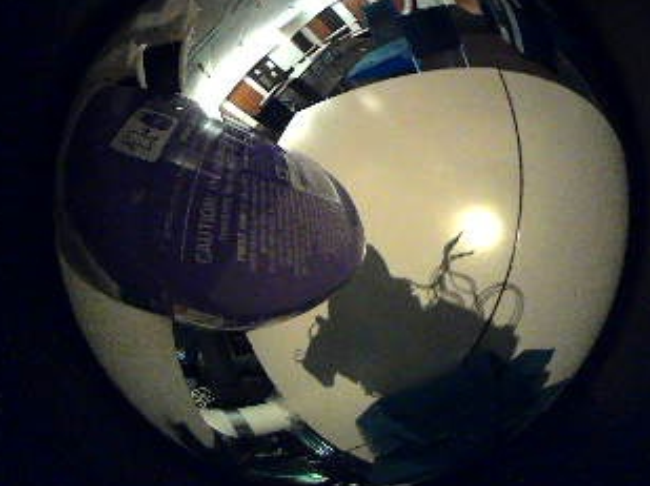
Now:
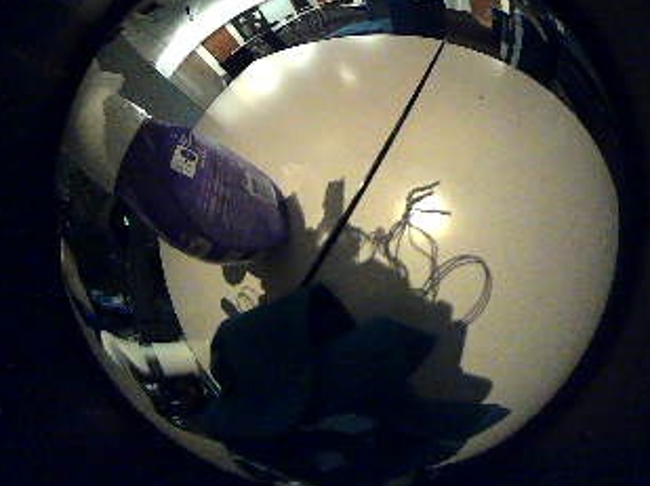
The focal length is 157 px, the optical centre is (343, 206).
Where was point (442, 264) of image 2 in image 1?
moved
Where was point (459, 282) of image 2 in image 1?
moved
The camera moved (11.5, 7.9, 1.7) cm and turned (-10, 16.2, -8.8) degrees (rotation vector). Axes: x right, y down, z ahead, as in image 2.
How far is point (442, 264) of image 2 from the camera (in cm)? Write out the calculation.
Match in image 1: it moved, so can't triangulate
Estimated depth ~ 11.6 cm
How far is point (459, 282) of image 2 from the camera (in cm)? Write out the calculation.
Match in image 1: it moved, so can't triangulate
Estimated depth ~ 10.6 cm
